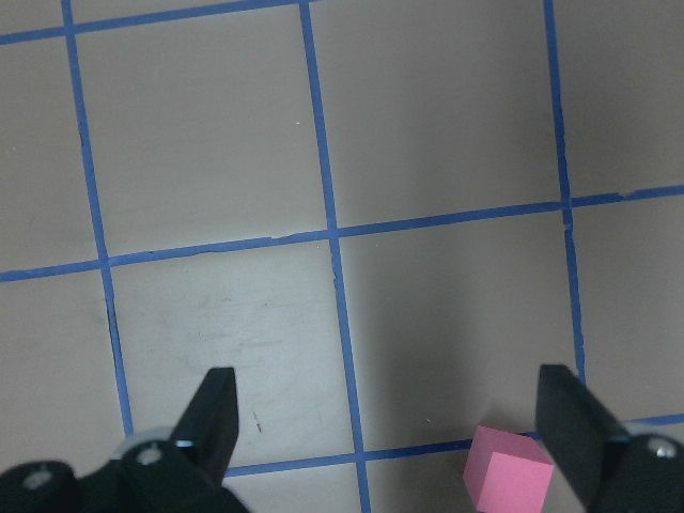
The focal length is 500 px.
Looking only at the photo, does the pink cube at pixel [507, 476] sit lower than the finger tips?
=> yes
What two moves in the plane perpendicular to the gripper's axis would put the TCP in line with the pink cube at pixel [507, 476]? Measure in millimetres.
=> right 128mm, then down 226mm
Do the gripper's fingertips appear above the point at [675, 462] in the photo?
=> yes
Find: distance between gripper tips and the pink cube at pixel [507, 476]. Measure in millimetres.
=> approx. 372mm
